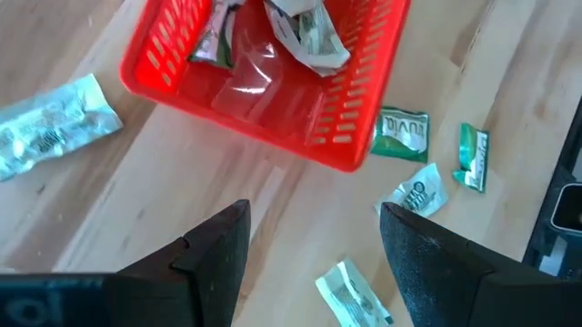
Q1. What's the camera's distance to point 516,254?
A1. 25.4 cm

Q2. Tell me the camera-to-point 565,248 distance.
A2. 24.7 cm

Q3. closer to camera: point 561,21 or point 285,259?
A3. point 285,259

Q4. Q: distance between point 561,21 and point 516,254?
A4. 22.5 cm

